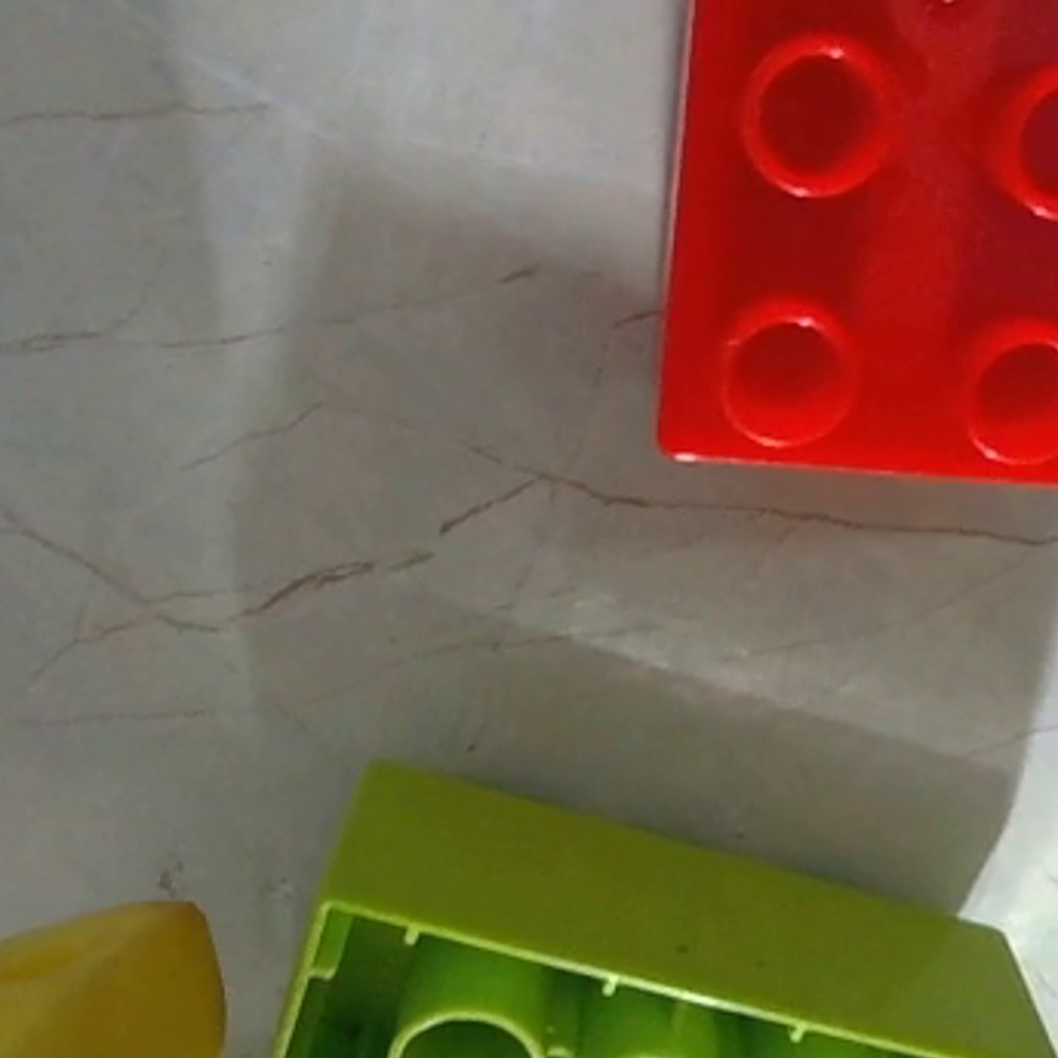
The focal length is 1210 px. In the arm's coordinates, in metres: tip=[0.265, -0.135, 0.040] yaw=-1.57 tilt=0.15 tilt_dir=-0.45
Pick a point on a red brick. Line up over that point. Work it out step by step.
Red brick: pixel (945, 109)
Spot straight below the gripper: (695, 878)
Offset right in the image ≈ 0.016 m
Offset up in the image ≈ 0.062 m
Image right, in the arm's axes = (cos(yaw), sin(yaw)) = (cos(-1.57), sin(-1.57)) = (0.001, -1.000)
Image up, in the arm's axes = (-sin(yaw), cos(yaw)) = (1.000, 0.001)
Move = offset right × image right + offset up × image up = 0.016 × (0.001, -1.000) + 0.062 × (1.000, 0.001) = (0.062, -0.016) m
New position = tip + move = (0.265, -0.135) + (0.062, -0.016) = (0.327, -0.151) m
Distance to move = √(0.062² + (-0.016)²) = 0.064 m
Lined up to begin with (within 0.02 m)? 0.064 ≥ 0.02, so no
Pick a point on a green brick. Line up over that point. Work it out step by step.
Green brick: pixel (656, 1004)
Spot straight below the gripper: (695, 878)
Offset right in the image ≈ -0.003 m
Offset up in the image ≈ -0.010 m
Image right, in the arm's axes = (cos(yaw), sin(yaw)) = (cos(-1.57), sin(-1.57)) = (0.001, -1.000)
Image up, in the arm's axes = (-sin(yaw), cos(yaw)) = (1.000, 0.001)
Move = offset right × image right + offset up × image up = -0.003 × (0.001, -1.000) + (-0.010) × (1.000, 0.001) = (-0.010, 0.003) m
New position = tip + move = (0.265, -0.135) + (-0.010, 0.003) = (0.255, -0.132) m
Distance to move = √((-0.010)² + 0.003²) = 0.010 m
Lined up to begin with (within 0.02 m)? 0.010 < 0.02, so yes
